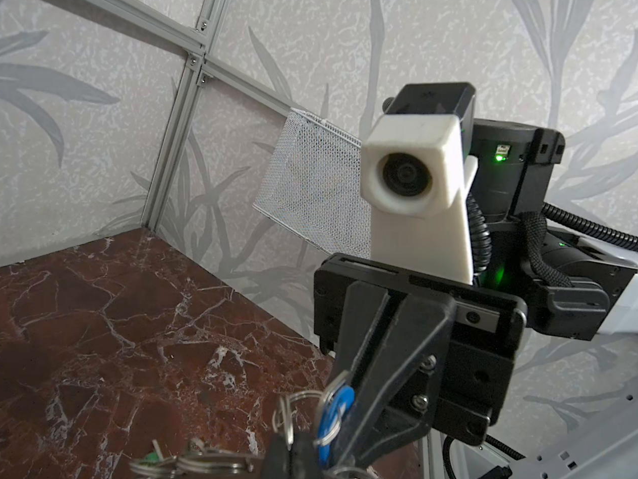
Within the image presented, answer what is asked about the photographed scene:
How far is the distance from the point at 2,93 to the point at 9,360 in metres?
0.317

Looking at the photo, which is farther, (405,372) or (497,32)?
(497,32)

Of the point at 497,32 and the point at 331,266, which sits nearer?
the point at 331,266

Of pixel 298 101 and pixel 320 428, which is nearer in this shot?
pixel 320 428

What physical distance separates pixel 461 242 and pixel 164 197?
77.9 centimetres

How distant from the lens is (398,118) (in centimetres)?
13.7

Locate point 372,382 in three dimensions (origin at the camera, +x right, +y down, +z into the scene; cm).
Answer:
(2.0, 5.2, 13.1)

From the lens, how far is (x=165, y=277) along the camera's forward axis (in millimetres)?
643

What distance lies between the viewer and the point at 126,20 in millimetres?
532

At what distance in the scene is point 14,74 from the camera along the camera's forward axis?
0.421m

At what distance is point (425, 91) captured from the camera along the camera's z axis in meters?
0.143

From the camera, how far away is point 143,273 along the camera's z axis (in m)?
0.620

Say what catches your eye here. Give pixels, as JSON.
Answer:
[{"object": "small silver clip ring", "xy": [287, 411]}]

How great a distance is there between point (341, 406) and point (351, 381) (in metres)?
0.014

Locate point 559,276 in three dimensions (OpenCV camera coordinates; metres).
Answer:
(0.151, 0.023, 0.228)

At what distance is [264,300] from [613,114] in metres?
0.700

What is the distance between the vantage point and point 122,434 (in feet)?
1.210

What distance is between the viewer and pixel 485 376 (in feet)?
0.554
